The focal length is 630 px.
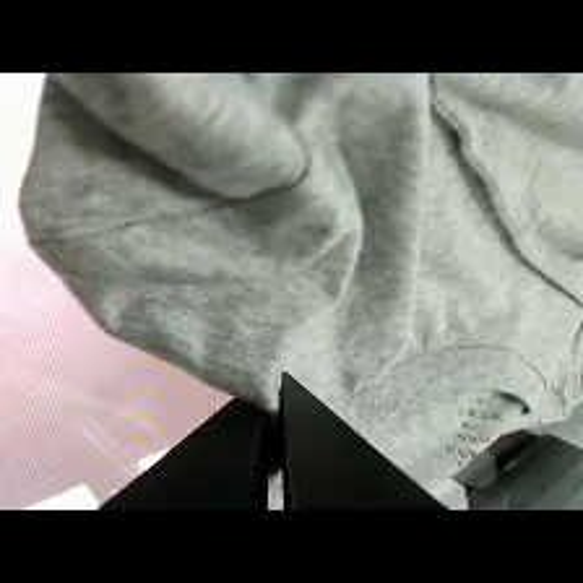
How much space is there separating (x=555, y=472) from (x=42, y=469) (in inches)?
15.67

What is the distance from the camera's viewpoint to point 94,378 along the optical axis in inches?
6.76

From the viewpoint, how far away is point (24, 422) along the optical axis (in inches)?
6.42

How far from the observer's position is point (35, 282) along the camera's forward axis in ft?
0.500

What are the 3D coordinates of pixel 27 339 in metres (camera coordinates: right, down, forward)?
(-0.061, 0.009, 0.156)

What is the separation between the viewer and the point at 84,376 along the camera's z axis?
0.169 metres

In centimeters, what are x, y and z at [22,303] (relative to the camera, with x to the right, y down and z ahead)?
(-6.1, 0.0, 15.2)

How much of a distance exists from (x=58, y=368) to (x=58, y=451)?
26mm

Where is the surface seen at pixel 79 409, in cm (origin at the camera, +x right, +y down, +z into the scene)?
(-5.3, 3.0, 17.2)

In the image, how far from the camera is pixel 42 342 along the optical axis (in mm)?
158

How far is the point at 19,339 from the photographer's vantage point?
155 mm

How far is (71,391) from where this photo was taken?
6.64 inches

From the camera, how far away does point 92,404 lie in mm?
174

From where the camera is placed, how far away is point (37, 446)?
0.550 ft
